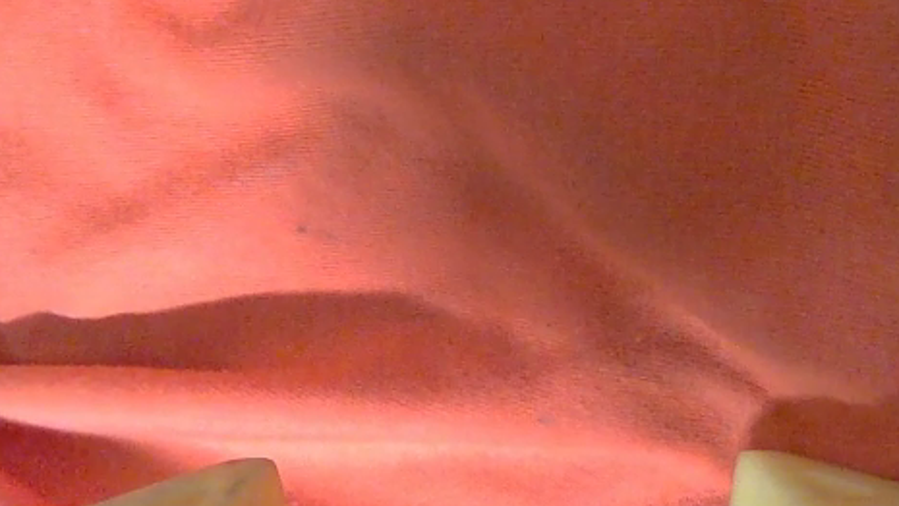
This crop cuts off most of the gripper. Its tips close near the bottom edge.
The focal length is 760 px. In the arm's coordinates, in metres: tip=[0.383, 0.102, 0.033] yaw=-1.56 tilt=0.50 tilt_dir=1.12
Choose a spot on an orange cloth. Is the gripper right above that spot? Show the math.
Orange cloth: at (490, 134)
Going straight down, the gripper lands at: (557, 427)
Error right in the image ≈ -0.010 m
Error up in the image ≈ 0.042 m
Image right, in the arm's axes = (cos(yaw), sin(yaw)) = (cos(-1.56), sin(-1.56)) = (0.011, -1.000)
Image up, in the arm's axes = (-sin(yaw), cos(yaw)) = (1.000, 0.011)
Move = error right × image right + error up × image up = -0.010 × (0.011, -1.000) + 0.042 × (1.000, 0.011) = (0.042, 0.010) m
Target = tip + move = (0.383, 0.102) + (0.042, 0.010) = (0.425, 0.112) m
Length of the move = √(0.042² + 0.010²) = 0.043 m
Lined up (within 0.02 m)? 0.043 ≥ 0.02, so no
